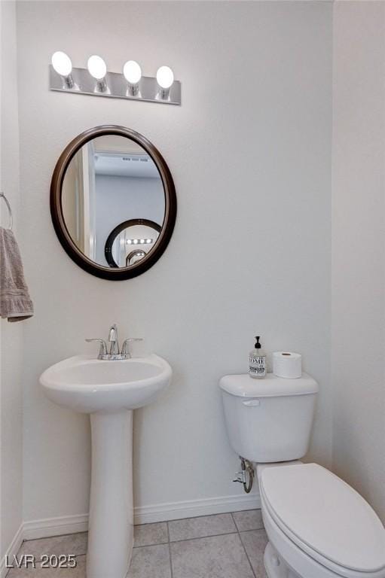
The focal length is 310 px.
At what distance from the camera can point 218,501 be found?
59.4 inches

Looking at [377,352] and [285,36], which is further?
[285,36]

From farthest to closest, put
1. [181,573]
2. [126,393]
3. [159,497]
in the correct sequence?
[159,497]
[181,573]
[126,393]

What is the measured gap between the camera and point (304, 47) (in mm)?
1567

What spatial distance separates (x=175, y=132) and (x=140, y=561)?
1839 millimetres

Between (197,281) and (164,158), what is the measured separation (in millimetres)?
599

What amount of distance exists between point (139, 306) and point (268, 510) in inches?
35.9

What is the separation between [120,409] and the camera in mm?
1046

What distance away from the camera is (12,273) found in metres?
1.10

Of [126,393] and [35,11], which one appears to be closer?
[126,393]

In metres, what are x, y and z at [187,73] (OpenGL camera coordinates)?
(-0.02, 1.02, -1.46)

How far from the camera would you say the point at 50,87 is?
1.35m

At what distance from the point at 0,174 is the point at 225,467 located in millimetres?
1619

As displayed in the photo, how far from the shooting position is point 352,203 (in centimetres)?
144

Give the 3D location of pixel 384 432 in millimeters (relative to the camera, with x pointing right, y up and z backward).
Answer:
(770, -576, -1244)

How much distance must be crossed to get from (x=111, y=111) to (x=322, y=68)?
1093 millimetres

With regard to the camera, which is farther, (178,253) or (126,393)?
(178,253)

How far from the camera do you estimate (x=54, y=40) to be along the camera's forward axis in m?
1.36

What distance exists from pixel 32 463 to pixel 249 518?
1034 millimetres

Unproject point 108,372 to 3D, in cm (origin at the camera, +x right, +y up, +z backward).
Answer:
(-35, -36, -131)

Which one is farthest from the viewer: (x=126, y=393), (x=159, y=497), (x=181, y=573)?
(x=159, y=497)

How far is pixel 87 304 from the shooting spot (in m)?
1.40

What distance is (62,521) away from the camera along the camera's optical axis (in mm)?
1370
